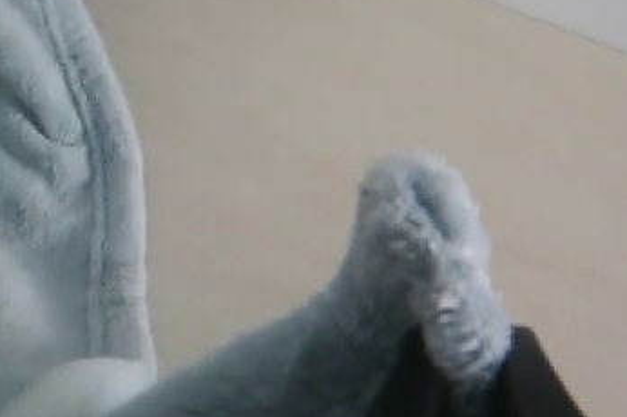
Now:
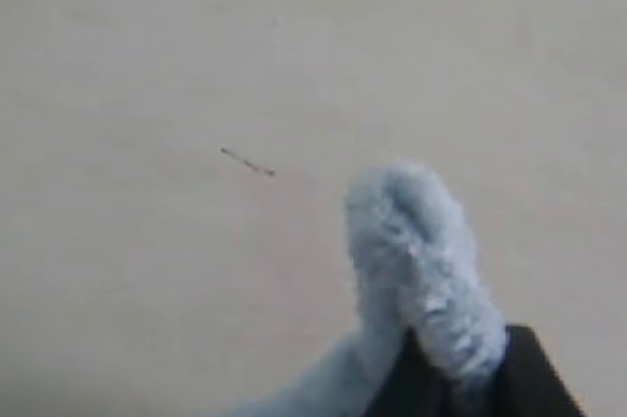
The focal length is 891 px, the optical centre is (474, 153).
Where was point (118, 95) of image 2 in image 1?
[338, 148]
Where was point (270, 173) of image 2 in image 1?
hidden
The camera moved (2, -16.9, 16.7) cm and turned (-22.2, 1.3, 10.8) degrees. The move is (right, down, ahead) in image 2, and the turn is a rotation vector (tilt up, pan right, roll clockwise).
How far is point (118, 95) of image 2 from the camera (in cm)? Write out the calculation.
Match in image 1: (338, 148)
Lens distortion: small
Without the rotation = (338, 148) rotated by (22.2, -1.3, -10.8) degrees = (273, -184)
Disparity in y = -184 − 95 = -279 px
Pixels from centre = -184 − 153 = -337 px
Depth = (focal length × move down − pixels from centre × move ahead) / disparity = (891 × (-16.9) − (-337) × 16.7) / (-279) = (-15057.9 − (-5627.9)) / (-279) = -9430 / (-279) = 33.8 cm
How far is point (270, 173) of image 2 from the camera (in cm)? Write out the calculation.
Match in image 1: hidden, so can't triangulate
Estimated depth ≈ 33.2 cm
